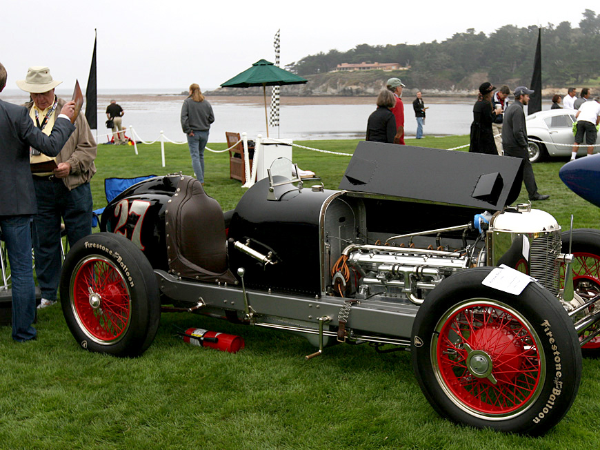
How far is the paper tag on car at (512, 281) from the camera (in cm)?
312.5
